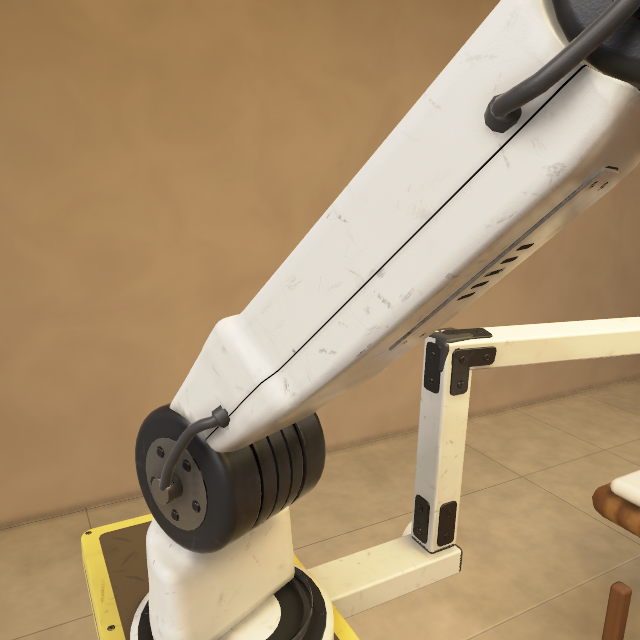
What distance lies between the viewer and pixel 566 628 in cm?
174.3

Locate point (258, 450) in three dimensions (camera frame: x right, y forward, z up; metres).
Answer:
(-0.034, 0.313, -0.073)

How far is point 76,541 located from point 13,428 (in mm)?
489

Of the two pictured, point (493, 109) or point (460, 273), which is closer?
point (493, 109)

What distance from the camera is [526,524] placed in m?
2.278

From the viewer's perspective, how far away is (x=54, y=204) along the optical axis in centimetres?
201.9

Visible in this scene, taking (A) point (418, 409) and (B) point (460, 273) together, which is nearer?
(B) point (460, 273)

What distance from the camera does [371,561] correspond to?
508mm

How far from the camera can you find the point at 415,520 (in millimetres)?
529

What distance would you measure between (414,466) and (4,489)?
1.773 m

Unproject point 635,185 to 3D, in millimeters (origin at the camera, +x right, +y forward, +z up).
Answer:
(2033, 3601, 867)

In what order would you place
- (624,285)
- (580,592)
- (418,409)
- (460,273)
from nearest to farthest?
(460,273) → (580,592) → (418,409) → (624,285)

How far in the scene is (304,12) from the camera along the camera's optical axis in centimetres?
230.8

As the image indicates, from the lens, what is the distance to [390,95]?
2.588m

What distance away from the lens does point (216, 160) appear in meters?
2.266

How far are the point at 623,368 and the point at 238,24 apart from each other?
341.8 centimetres

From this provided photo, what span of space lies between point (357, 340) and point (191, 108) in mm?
2182

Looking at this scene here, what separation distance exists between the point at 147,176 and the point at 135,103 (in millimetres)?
264

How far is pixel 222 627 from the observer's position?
1.164ft

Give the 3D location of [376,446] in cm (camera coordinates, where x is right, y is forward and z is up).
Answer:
(29.6, 292.6, -66.2)

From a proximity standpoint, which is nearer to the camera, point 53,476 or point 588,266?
point 53,476

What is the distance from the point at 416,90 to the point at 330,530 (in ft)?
6.608

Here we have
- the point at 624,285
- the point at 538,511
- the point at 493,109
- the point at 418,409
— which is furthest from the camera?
the point at 624,285
